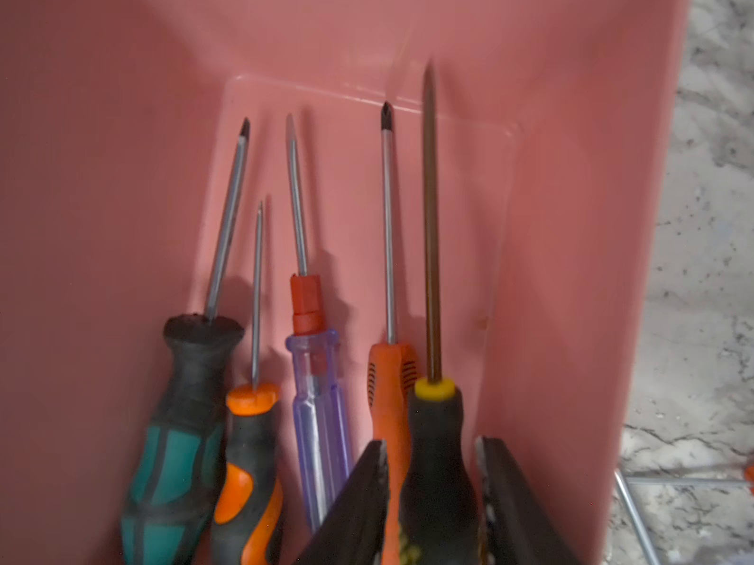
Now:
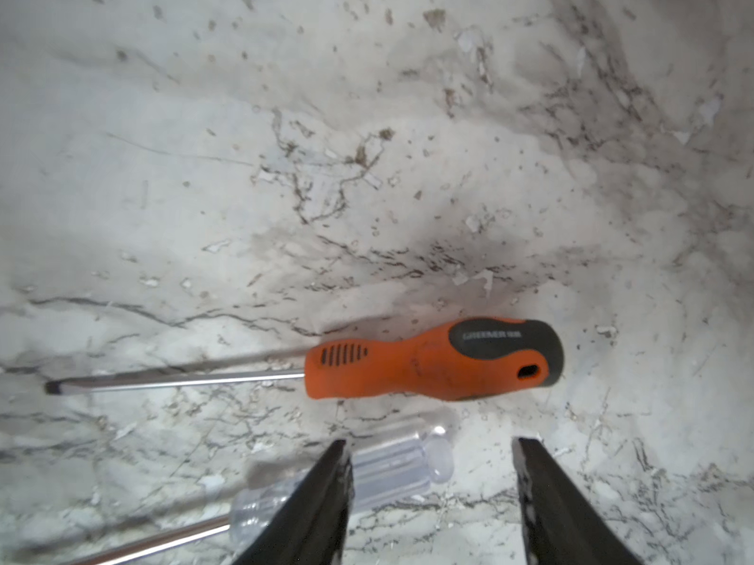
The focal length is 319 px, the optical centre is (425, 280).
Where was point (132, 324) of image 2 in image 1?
[647, 441]
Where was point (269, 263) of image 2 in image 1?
[722, 406]
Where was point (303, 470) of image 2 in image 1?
[728, 556]
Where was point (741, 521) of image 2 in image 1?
out of view
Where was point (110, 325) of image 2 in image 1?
[636, 441]
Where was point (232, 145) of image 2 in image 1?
[710, 336]
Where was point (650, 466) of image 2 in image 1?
out of view
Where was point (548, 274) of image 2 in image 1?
out of view
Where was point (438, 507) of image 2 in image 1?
out of view
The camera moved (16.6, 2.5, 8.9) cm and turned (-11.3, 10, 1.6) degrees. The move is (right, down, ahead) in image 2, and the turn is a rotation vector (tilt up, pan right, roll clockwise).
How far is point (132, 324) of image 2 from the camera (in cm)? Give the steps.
Match in image 1: (647, 441)
Lens distortion: small, but non-square pixels can throw off triangulation
Depth ≈ 9.3 cm
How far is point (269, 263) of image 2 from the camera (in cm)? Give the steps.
Match in image 1: (722, 406)
Lens distortion: small, but non-square pixels can throw off triangulation
Depth ≈ 9.9 cm
